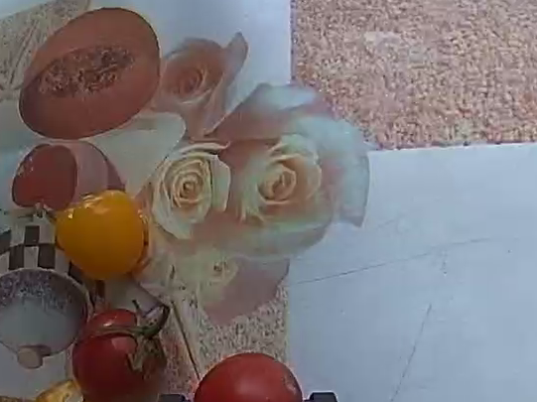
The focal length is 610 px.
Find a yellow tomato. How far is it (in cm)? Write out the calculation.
Pixel: (100, 230)
Edge pixels: (63, 250), (143, 222)
Size in the image = √((143 − 63)² + (250 − 222)²) = 85 px
Actual size ≈ 2.1 cm
Distance from the camera = focal length × actual size ÷ size in the image = 610 × 2.1 ÷ 85 = 15.1 cm
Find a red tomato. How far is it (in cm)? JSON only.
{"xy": [249, 396], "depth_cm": 11.7}
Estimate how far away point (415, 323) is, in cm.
12.6
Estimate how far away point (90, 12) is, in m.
0.173
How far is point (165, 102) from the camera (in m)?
0.158
